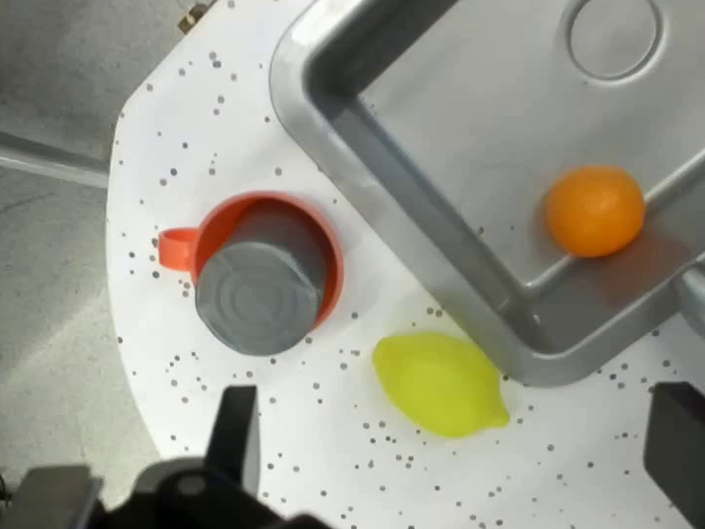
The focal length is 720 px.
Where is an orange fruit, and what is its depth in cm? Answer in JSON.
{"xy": [594, 211], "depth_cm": 30.9}
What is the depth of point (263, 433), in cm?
33.9
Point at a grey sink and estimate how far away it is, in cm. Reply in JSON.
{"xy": [462, 101], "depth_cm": 33.3}
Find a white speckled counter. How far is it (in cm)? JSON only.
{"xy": [345, 504], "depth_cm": 34.6}
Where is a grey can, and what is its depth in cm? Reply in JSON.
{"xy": [260, 295], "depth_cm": 24.6}
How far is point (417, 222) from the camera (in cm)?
29.1
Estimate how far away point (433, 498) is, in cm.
34.0
